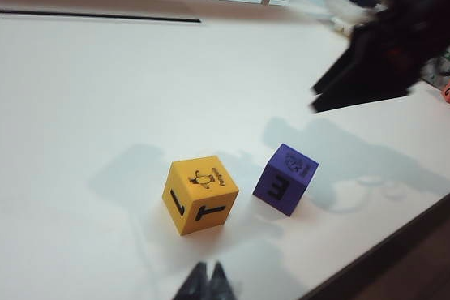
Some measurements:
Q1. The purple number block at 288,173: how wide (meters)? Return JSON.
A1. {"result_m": 0.05}

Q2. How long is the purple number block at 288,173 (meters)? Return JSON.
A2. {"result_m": 0.07}

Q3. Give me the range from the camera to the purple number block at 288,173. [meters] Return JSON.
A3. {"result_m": 0.40}

